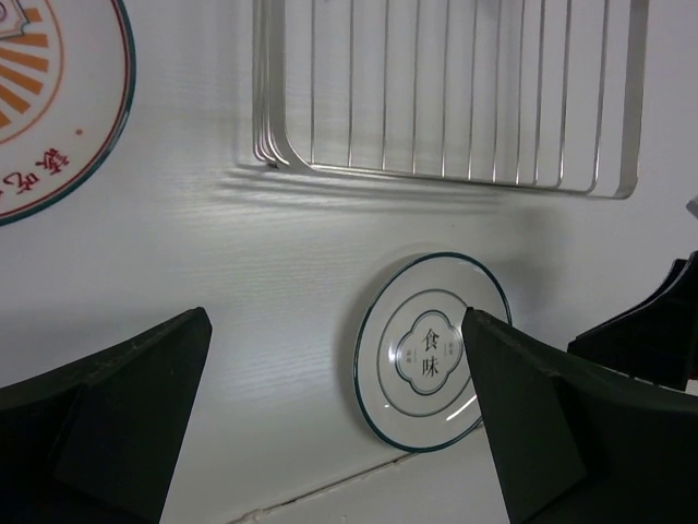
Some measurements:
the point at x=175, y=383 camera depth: 11.8 cm.
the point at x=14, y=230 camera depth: 23.8 cm.
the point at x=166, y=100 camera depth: 27.2 cm.
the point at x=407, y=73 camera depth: 36.0 cm.
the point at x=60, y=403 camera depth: 7.2 cm.
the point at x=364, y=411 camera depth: 35.1 cm.
